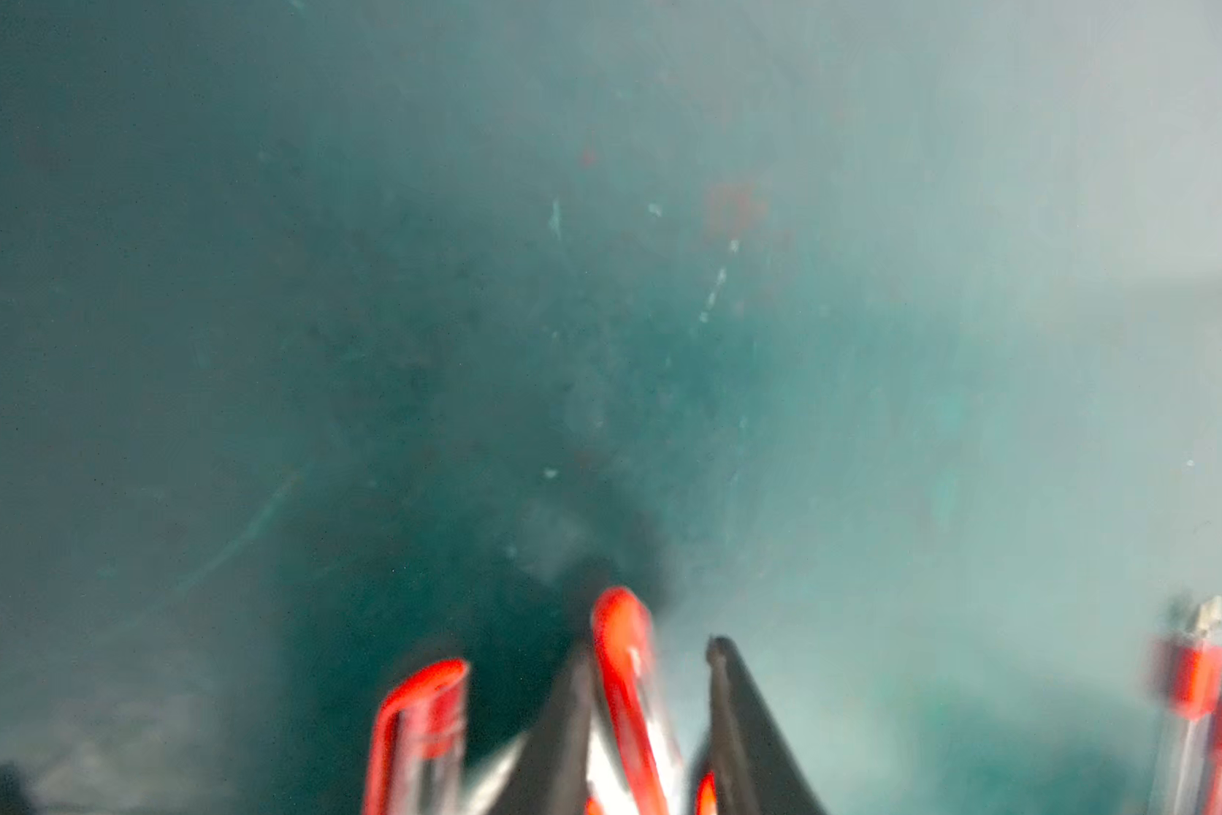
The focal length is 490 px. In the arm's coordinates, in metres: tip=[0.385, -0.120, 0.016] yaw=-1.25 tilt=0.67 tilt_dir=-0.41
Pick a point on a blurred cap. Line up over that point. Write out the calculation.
Blurred cap: at (621, 656)
Spot straight below the gripper: (644, 668)
Offset right in the picture ~ -0.004 m
Offset up in the picture ~ 0.003 m
Picture right, in the arm's axes = (cos(yaw), sin(yaw)) = (cos(-1.25), sin(-1.25)) = (0.315, -0.949)
Picture up, in the arm's axes = (-sin(yaw), cos(yaw)) = (0.949, 0.315)
Move = offset right * picture right + offset up * picture up = -0.004 * (0.315, -0.949) + 0.003 * (0.949, 0.315) = (0.002, 0.005) m
New position = tip + move = (0.385, -0.120) + (0.002, 0.005) = (0.387, -0.115) m
Distance to move = sqrt(0.002**2 + 0.005**2) = 0.005 m
Lined up before the move (within 0.02 m)? 0.005 < 0.02, so yes
